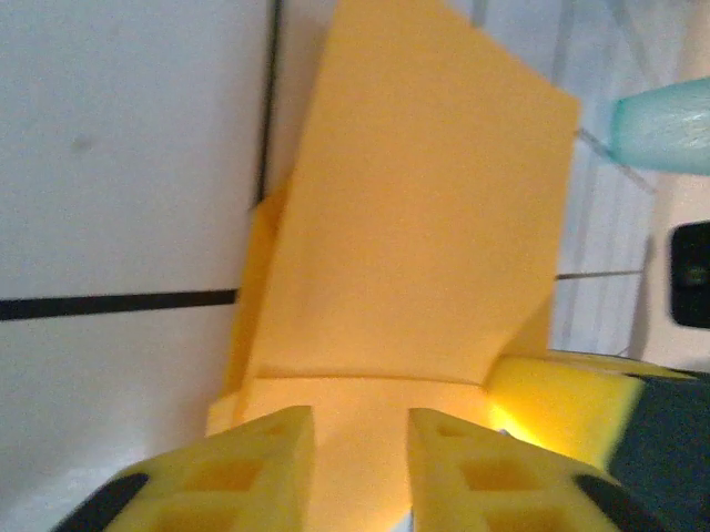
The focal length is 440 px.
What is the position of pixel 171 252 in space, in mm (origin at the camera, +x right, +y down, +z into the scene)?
(-41, -4, 98)

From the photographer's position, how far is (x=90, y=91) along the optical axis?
82 mm

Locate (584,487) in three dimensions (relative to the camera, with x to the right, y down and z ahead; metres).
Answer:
(0.033, 0.031, 0.061)

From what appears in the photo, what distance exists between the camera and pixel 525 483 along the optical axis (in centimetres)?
6.9

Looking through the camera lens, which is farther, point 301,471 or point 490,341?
point 490,341

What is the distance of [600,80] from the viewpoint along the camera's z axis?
31.5 cm

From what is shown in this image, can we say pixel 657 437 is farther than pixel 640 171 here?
No

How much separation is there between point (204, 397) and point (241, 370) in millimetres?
12

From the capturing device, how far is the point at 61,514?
8.9cm

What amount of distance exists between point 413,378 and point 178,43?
10.6 centimetres

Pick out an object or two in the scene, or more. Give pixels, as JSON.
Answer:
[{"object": "paper", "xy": [422, 211]}]

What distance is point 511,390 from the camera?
5.34 inches

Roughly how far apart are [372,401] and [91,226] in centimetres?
8.4

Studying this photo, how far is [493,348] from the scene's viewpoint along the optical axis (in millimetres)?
143

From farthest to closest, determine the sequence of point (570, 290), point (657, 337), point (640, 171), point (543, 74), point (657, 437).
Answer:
point (657, 337) → point (640, 171) → point (570, 290) → point (543, 74) → point (657, 437)

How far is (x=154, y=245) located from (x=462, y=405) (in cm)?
10.3

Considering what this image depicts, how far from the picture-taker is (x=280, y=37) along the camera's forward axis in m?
0.11

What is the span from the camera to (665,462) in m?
0.12
